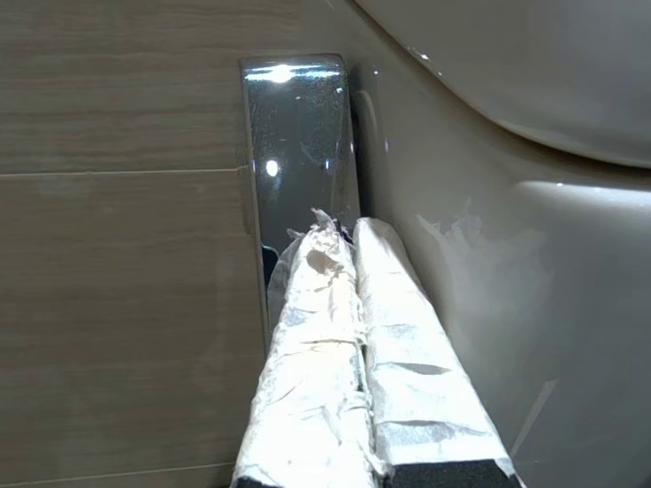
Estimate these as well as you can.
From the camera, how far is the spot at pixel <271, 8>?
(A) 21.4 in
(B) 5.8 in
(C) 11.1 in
C
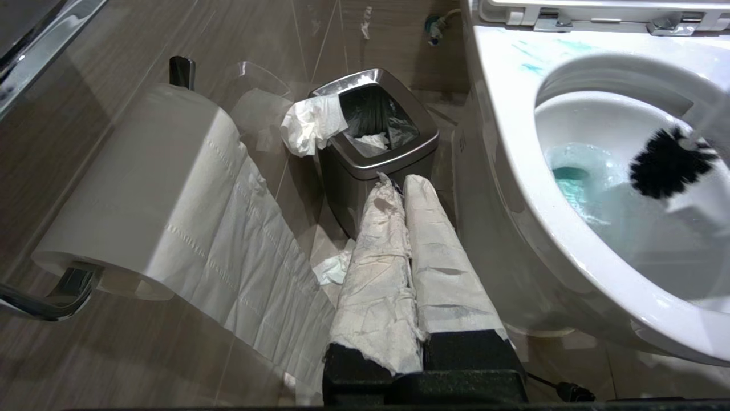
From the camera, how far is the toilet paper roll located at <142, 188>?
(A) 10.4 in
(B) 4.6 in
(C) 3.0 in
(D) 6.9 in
D
